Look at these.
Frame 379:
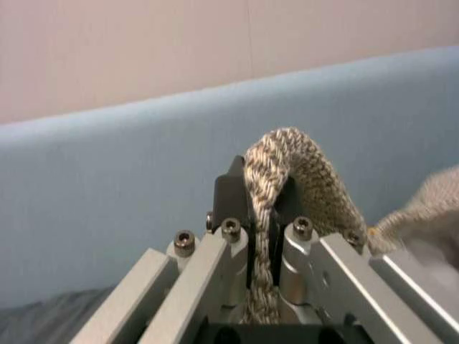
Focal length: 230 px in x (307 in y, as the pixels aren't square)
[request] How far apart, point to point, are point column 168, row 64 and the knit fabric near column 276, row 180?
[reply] I get 63.2 centimeters.
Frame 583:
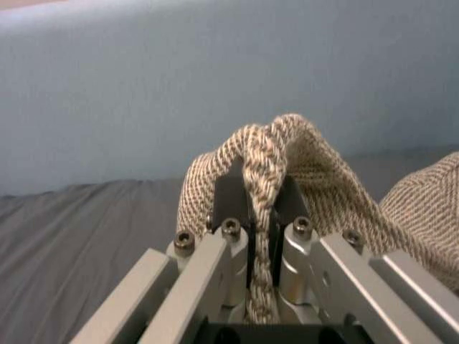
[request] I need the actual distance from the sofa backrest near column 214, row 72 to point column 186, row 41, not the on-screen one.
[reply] It comes to 8.9 centimeters.
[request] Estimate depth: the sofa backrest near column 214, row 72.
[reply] Around 59.3 centimeters.
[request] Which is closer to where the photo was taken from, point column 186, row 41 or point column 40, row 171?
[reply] Point column 186, row 41 is nearer.
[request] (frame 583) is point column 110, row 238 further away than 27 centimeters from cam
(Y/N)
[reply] Y
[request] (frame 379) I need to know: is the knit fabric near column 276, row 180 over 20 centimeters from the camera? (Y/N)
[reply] N
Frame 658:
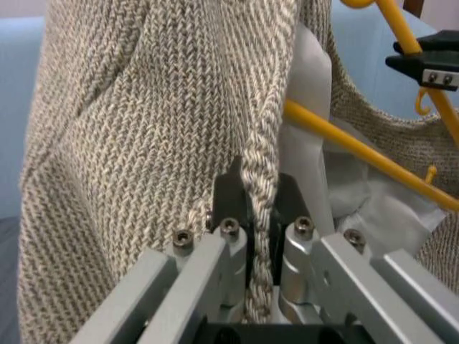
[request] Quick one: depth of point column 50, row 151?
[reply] Depth: 16.3 centimeters.
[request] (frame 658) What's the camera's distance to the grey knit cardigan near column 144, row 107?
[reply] About 14.5 centimeters from the camera.
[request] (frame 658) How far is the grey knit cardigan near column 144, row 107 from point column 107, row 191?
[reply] It comes to 4.5 centimeters.
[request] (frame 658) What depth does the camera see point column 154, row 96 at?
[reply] Roughly 14.6 centimeters from the viewpoint.
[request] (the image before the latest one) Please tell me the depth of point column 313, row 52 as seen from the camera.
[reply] 57.5 centimeters from the camera.
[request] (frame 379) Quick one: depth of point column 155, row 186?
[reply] Approximately 61.6 centimeters.
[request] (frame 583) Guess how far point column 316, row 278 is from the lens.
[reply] Close to 8.4 centimeters.
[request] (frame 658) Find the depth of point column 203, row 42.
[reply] I'd estimate 14.4 centimeters.
